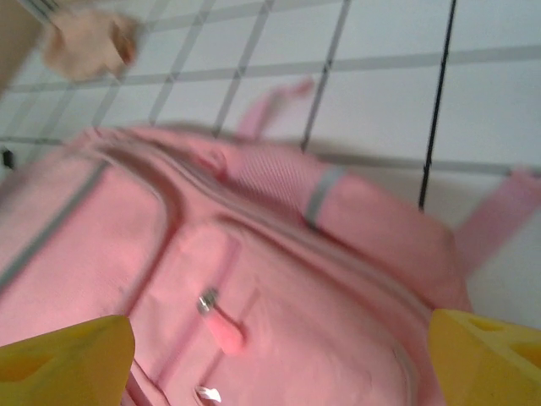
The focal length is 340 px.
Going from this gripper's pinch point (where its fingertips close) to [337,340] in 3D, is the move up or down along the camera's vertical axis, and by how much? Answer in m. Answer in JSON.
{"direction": "down", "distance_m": 0.029}

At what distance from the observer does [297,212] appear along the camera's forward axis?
0.21m

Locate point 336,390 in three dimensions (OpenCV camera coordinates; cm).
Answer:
(2.9, 8.2, 14.8)

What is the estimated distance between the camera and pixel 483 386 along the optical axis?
6.9cm

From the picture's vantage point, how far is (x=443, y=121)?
0.25m

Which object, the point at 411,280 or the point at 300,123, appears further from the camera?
the point at 300,123

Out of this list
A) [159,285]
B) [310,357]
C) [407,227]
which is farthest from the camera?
[159,285]

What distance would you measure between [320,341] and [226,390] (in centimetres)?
5.8

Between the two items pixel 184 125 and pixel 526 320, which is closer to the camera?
pixel 526 320

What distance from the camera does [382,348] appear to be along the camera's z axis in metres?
0.15

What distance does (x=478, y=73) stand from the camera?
0.25 metres

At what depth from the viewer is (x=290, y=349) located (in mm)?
163

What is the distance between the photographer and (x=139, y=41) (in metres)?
0.47

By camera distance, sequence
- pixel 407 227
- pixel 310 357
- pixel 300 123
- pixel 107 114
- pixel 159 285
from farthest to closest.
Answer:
pixel 107 114 > pixel 300 123 > pixel 159 285 > pixel 407 227 > pixel 310 357

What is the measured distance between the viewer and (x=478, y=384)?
0.234 ft

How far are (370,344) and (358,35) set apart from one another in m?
0.28

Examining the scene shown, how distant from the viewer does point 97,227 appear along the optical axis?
0.24m

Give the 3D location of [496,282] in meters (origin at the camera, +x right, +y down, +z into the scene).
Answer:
(0.132, 0.044, 0.192)

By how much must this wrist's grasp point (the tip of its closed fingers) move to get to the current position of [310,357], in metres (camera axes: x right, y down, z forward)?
(0.017, 0.036, 0.063)

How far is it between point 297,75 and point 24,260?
0.928 ft

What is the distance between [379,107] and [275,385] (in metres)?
0.22

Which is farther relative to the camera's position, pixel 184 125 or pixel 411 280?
pixel 184 125

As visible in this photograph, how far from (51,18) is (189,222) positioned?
1.893ft

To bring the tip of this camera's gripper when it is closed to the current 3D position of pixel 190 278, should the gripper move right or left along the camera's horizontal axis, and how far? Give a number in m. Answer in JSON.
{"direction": "left", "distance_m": 0.050}

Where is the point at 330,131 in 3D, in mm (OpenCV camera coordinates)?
(51, -63, 282)

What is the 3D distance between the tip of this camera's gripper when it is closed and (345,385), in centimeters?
7.7

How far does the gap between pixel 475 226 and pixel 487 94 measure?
4.12 inches
